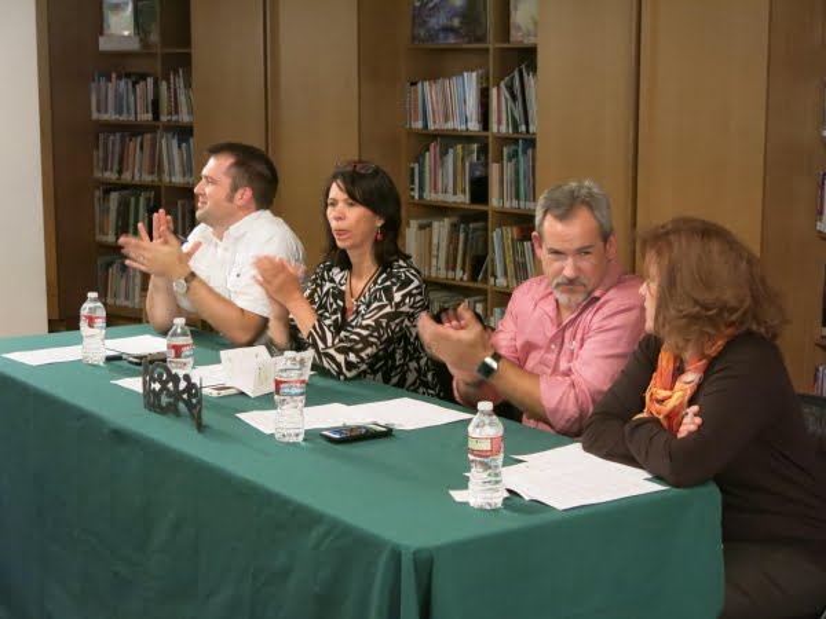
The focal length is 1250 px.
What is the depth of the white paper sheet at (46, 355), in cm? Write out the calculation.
Opposite edges: (3, 357), (81, 348)
True size: about 24.1 cm
Size in pixels = sqrt((81 - 3)^2 + (357 - 348)^2) = 79 px
Distance from the camera = focal length * true size / size in pixels = 1250 * 24.1 / 79 = 381.3 cm
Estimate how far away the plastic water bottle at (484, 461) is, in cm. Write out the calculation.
Opposite edges: (483, 401), (487, 509)
True size: about 20.1 cm
Size in pixels = sqrt((487 - 483)^2 + (509 - 401)^2) = 108 px
Distance from the camera = focal length * true size / size in pixels = 1250 * 20.1 / 108 = 232.6 cm
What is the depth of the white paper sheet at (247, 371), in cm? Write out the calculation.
Opposite edges: (220, 363), (275, 363)
True size: about 14.5 cm
Size in pixels = 275 - 220 = 55 px
Distance from the camera = focal length * true size / size in pixels = 1250 * 14.5 / 55 = 329.5 cm
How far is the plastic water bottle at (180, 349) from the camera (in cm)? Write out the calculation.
Opposite edges: (179, 317), (181, 374)
True size: about 15.9 cm
Size in pixels = sqrt((181 - 179)^2 + (374 - 317)^2) = 57 px
Distance from the camera = focal length * true size / size in pixels = 1250 * 15.9 / 57 = 348.7 cm
